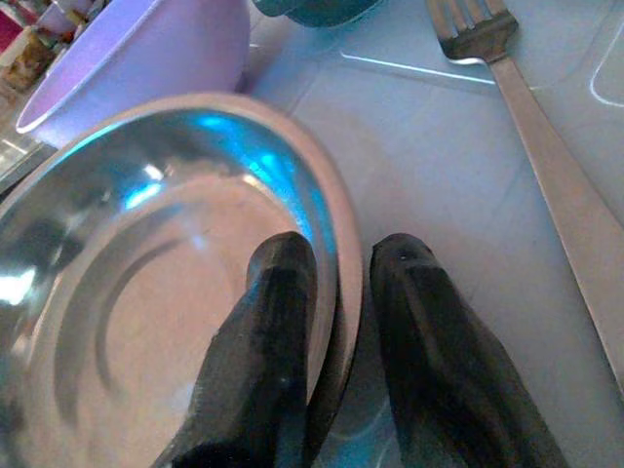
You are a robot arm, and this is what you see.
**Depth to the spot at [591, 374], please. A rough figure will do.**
Approximately 8 centimeters.

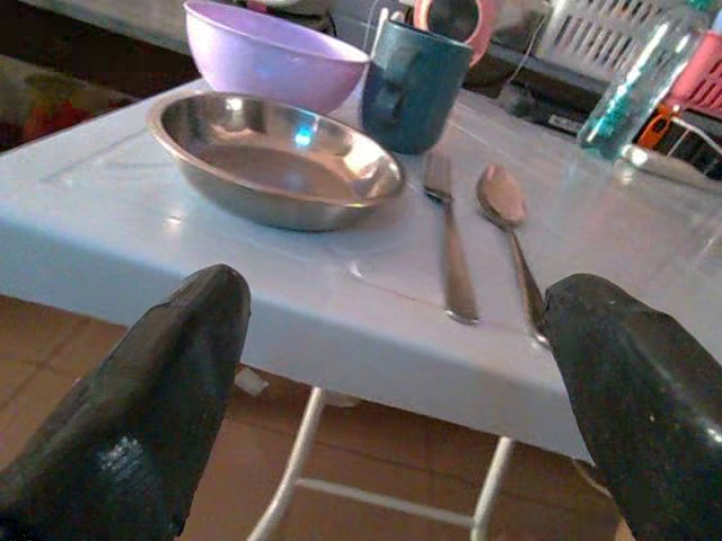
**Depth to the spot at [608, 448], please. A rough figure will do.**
Approximately 8 centimeters.

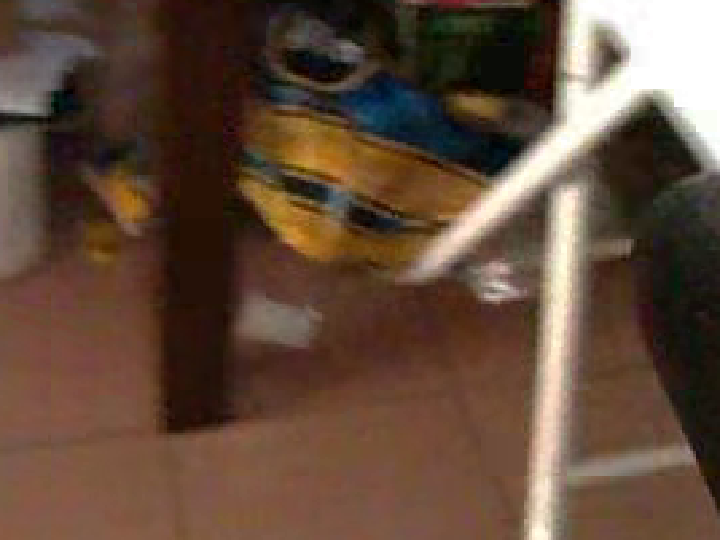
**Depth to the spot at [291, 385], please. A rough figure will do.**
Approximately 99 centimeters.

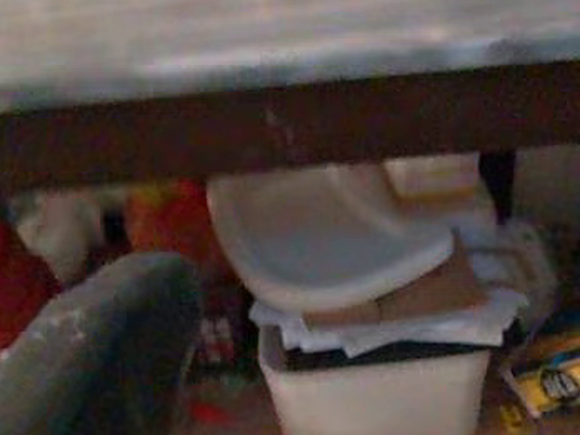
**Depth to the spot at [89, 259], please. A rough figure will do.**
Approximately 105 centimeters.

